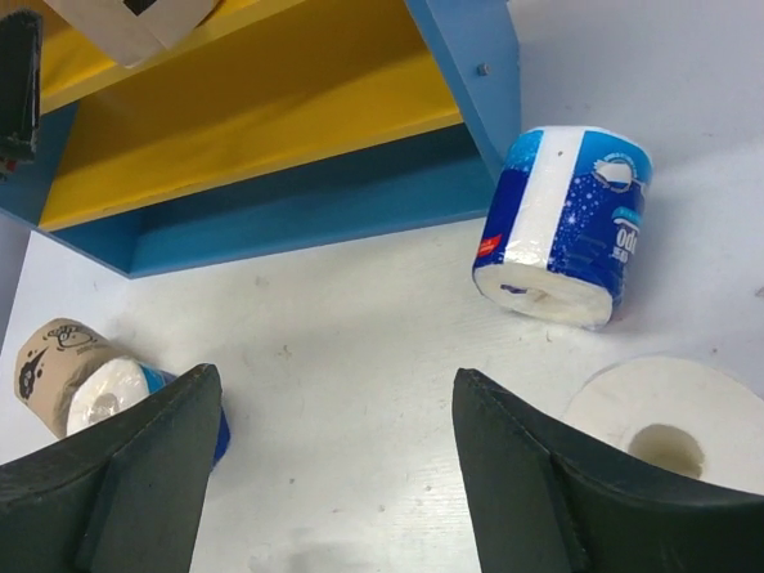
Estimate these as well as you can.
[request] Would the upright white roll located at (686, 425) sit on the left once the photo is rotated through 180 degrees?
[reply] yes
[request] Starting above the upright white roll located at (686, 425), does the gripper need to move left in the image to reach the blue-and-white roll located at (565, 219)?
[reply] yes
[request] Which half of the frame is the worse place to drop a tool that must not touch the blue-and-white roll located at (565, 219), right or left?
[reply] right
